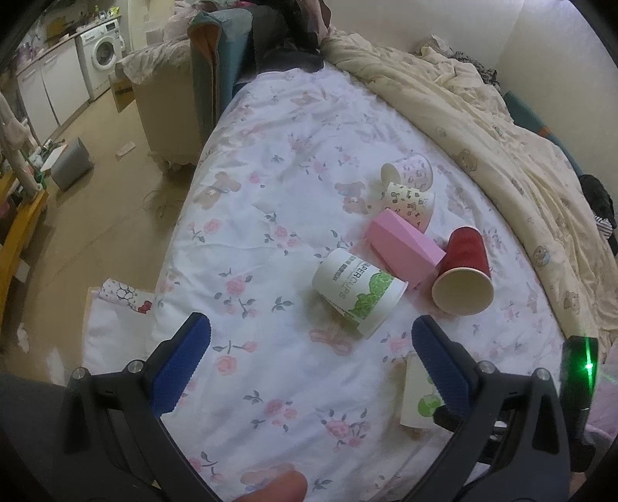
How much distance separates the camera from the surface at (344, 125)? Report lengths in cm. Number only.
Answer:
44.2
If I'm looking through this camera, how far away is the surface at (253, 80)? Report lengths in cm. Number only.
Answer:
43.6
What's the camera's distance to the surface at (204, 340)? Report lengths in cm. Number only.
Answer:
10.3
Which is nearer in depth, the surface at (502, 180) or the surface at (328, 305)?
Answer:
surface at (328, 305)
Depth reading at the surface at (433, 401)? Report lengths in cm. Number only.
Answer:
17.2
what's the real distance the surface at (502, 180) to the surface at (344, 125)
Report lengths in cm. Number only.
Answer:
38.5
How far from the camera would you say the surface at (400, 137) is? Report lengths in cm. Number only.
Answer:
47.9
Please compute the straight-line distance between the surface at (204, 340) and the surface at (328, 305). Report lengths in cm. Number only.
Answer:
17.4
